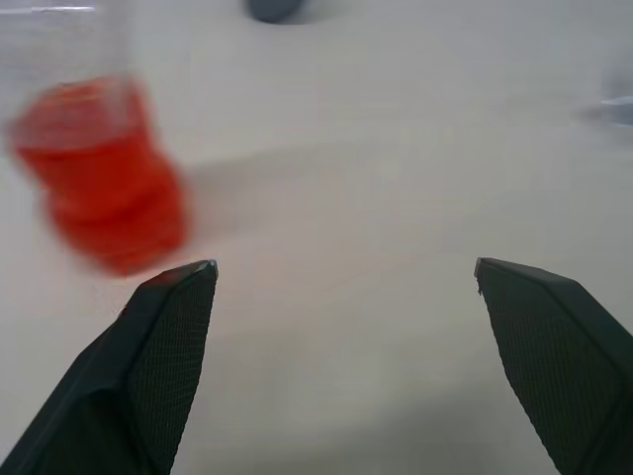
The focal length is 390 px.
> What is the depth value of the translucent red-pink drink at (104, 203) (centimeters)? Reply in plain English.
The translucent red-pink drink at (104, 203) has a depth from the camera of 14.8 cm.
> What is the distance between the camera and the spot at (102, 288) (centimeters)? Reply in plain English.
Looking through the camera, the spot at (102, 288) is about 16.5 cm away.
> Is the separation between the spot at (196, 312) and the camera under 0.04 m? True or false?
False
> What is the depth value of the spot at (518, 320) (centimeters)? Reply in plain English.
The spot at (518, 320) sits 8.3 cm from the camera.
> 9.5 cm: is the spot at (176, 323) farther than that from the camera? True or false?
False
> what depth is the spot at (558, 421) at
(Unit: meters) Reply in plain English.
Looking through the camera, the spot at (558, 421) is about 0.070 m away.
